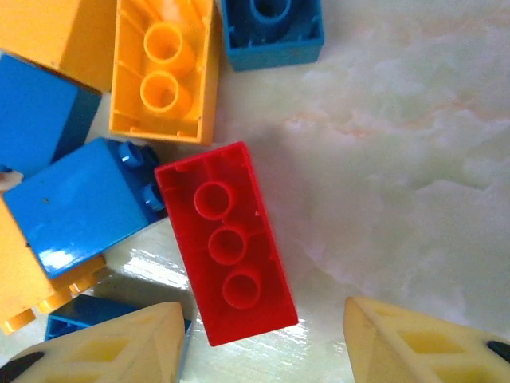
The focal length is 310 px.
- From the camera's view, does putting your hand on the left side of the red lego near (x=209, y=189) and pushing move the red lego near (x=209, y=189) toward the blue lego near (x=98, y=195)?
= no
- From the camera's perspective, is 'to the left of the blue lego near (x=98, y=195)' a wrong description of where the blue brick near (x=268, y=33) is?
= yes
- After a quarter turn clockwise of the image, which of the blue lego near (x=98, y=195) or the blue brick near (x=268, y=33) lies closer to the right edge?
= the blue brick
